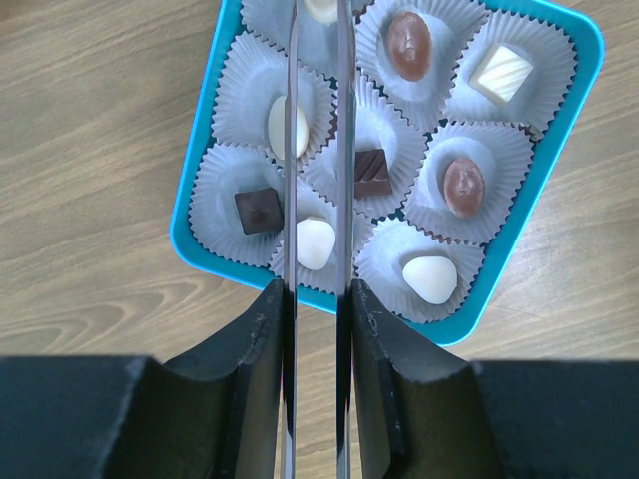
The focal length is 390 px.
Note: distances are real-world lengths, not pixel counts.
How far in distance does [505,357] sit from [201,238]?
0.772 feet

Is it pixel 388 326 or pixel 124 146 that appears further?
pixel 124 146

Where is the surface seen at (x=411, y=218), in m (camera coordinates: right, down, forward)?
(0.054, -0.015, 0.239)

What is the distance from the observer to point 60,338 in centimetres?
30.7

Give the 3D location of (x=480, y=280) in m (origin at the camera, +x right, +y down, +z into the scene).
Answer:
(0.095, 0.023, 0.234)

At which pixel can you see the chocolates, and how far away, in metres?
[371,173], 0.233 metres

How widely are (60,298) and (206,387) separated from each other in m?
0.313

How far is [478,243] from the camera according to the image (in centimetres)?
23.8

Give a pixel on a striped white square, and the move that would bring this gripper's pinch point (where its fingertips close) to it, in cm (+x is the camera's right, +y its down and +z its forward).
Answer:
(501,73), offset (10.4, -11.4, 7.2)

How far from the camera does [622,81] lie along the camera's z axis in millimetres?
236

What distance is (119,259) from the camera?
0.286m

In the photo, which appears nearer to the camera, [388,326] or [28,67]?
[388,326]

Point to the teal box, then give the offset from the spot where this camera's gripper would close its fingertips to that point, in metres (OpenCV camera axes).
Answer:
[182,240], offset (-0.080, -0.019, 0.077)

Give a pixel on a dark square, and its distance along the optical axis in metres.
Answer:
(258, 210), 0.249 metres

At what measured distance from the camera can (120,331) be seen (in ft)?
0.991

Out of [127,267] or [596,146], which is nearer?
[596,146]

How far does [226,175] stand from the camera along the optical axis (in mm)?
255

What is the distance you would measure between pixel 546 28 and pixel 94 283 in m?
0.335

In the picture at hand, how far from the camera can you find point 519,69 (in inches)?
8.63

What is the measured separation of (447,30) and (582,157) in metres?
0.120

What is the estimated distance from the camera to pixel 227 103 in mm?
232
